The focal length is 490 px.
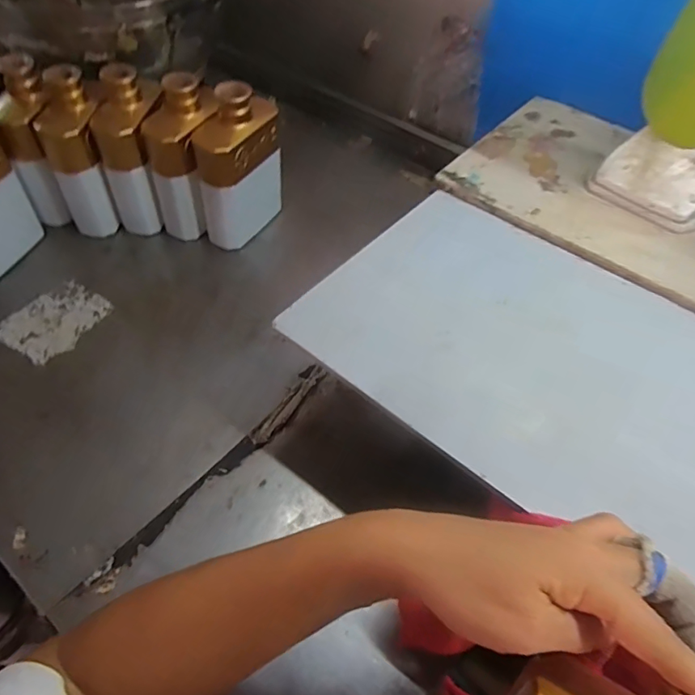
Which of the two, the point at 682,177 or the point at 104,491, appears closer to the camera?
the point at 104,491

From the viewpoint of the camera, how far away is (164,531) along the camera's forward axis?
393 millimetres

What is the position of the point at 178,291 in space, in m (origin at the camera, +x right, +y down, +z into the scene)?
(-0.204, -0.065, 0.578)

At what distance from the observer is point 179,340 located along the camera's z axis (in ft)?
1.732

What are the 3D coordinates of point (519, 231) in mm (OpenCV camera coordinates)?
(153, -102, 464)

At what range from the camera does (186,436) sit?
45.1 cm

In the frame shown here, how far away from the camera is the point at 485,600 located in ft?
0.638

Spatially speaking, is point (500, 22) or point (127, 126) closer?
point (127, 126)

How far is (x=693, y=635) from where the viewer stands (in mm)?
215

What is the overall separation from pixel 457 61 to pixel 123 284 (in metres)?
0.496

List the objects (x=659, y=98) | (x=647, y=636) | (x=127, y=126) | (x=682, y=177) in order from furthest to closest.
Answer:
1. (x=127, y=126)
2. (x=682, y=177)
3. (x=659, y=98)
4. (x=647, y=636)

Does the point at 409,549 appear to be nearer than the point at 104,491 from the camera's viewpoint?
Yes

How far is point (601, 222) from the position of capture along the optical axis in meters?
0.473

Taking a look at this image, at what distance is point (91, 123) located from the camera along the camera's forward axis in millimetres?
502

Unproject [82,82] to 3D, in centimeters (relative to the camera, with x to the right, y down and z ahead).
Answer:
(-27.1, -26.6, 49.9)

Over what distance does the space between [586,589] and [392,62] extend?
0.700m

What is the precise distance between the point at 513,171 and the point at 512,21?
195 mm

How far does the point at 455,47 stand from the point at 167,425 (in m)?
0.559

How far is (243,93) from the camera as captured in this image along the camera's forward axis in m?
0.500

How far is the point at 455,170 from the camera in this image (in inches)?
19.92

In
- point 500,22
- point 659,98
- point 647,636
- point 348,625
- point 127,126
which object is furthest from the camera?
point 500,22

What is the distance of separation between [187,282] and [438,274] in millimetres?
306

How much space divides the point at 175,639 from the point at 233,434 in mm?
242
